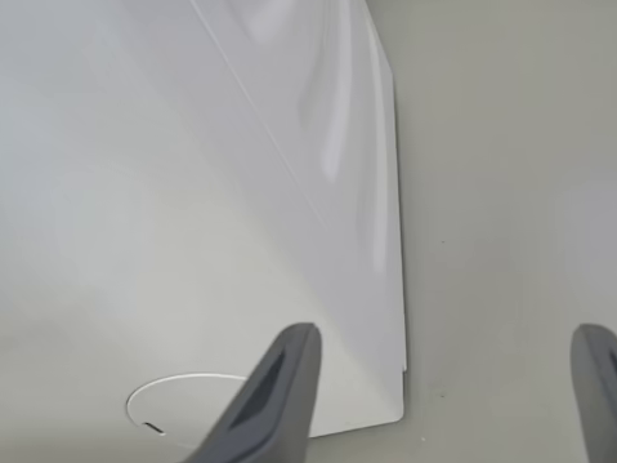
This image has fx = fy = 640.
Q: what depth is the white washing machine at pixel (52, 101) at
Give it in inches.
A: The camera is 8.9 inches from the white washing machine at pixel (52, 101).
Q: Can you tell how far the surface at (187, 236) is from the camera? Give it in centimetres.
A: Its depth is about 27.2 centimetres.
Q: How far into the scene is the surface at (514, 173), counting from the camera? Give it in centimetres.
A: About 51.8 centimetres from the camera.
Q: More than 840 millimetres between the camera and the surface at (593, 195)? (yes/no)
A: No
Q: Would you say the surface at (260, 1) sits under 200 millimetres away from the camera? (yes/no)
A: No
